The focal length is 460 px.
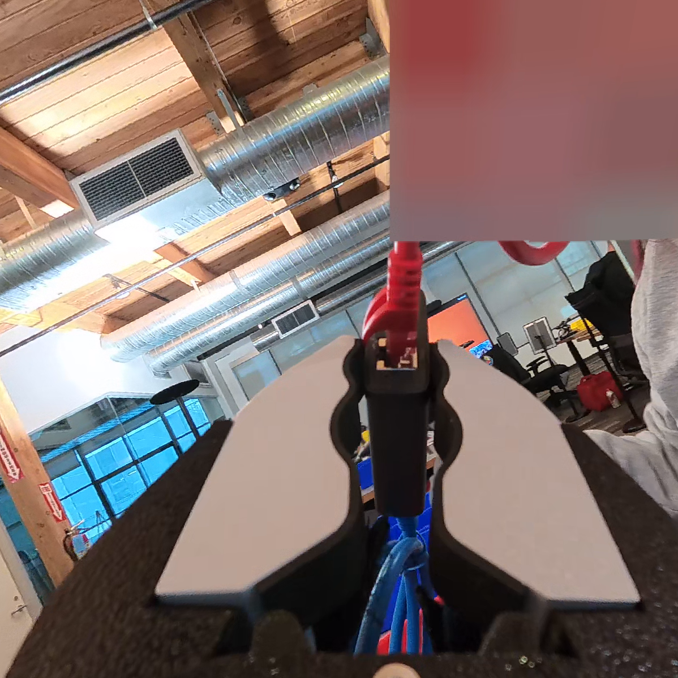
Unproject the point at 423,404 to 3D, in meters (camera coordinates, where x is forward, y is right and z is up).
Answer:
(0.121, 0.024, -0.019)

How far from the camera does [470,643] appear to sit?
0.108 m

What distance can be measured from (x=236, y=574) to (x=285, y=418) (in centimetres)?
3.6

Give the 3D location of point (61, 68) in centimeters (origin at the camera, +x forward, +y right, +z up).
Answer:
(220.4, -113.3, 112.0)

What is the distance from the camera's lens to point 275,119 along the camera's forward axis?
9.453 ft

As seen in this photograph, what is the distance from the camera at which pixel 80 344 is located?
5.130 m

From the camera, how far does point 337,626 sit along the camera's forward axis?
4.82 inches

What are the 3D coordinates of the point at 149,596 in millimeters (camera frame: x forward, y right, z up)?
(63, -25, -36)

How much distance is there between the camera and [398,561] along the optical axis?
0.456ft

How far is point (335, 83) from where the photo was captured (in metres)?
2.901

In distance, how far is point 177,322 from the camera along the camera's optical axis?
5.272 meters

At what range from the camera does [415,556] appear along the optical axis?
13.9 centimetres

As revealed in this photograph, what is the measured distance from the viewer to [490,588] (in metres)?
0.062
